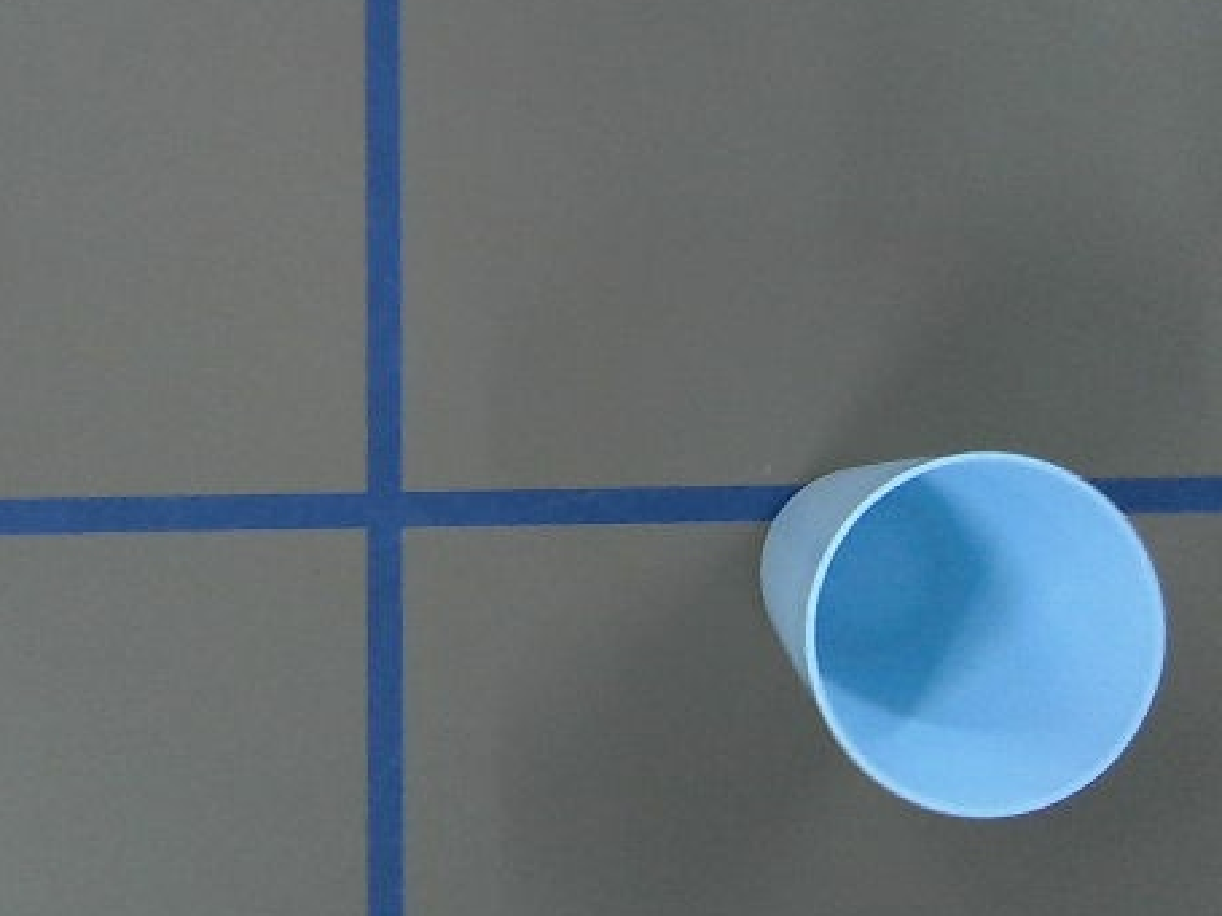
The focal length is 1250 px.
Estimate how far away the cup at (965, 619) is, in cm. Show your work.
Actual span ≈ 9.0 cm
Edges: (945, 458), (991, 815)
Span in pixels = √((991 − 945)² + (815 − 458)²) = 360 px
Distance from the camera = focal length × actual span ÷ span in pixels = 1250 × 9.0 ÷ 360 = 31.2 cm
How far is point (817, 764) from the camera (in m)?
0.348
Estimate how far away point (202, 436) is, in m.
0.350
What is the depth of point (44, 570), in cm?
34.8
